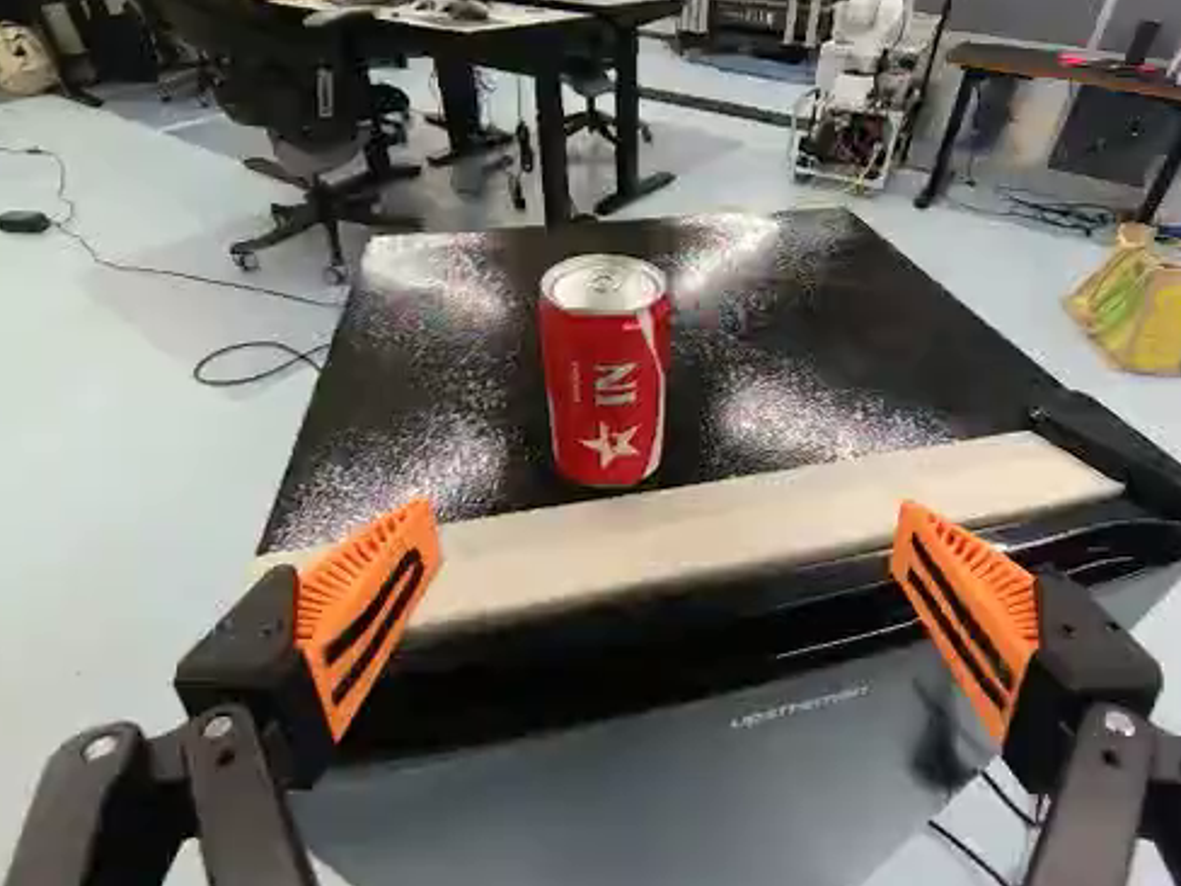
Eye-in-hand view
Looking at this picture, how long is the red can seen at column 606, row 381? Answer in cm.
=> close to 11.5 cm
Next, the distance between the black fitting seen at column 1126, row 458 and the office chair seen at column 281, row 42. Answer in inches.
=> About 79.5 in apart.
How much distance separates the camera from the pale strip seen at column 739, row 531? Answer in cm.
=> Close to 27.7 cm.
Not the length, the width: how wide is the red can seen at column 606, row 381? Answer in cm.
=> roughly 5.6 cm
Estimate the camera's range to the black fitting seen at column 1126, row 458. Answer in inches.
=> Maybe 12.1 in.
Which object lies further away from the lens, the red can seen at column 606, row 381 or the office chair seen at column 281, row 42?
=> The farther one is the office chair.
